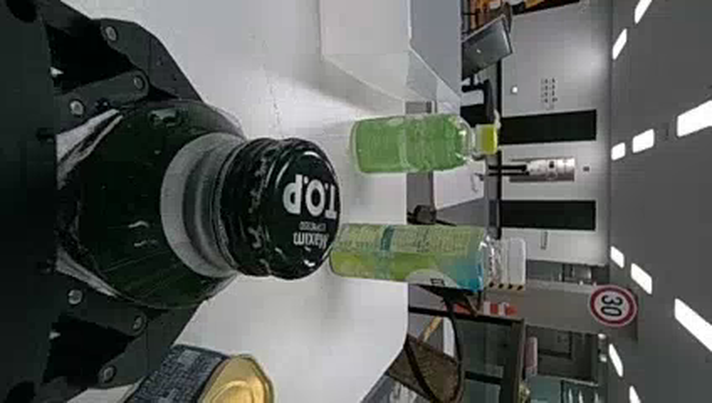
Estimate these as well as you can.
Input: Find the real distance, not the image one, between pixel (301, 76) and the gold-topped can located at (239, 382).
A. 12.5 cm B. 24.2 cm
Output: B
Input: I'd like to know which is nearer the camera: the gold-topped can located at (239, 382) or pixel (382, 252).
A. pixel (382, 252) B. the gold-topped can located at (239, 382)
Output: B
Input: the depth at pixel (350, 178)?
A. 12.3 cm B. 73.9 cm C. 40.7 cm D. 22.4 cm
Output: C
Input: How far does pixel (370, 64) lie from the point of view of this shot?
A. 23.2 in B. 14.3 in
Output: B
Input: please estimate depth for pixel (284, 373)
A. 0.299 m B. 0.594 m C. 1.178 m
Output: A
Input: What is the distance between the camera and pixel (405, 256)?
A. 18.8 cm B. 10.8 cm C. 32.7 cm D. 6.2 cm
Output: C
